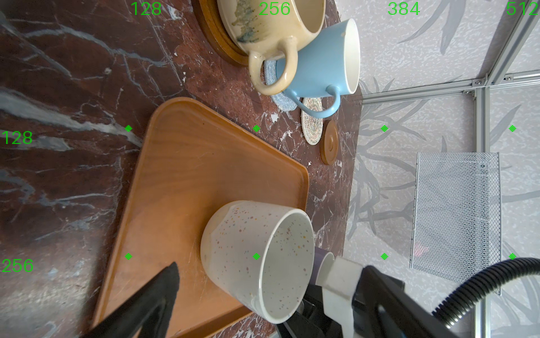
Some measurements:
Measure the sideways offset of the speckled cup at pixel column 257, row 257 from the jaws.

Left 0.3 in.

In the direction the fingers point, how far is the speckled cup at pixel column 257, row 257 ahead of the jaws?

Roughly 1.6 in.

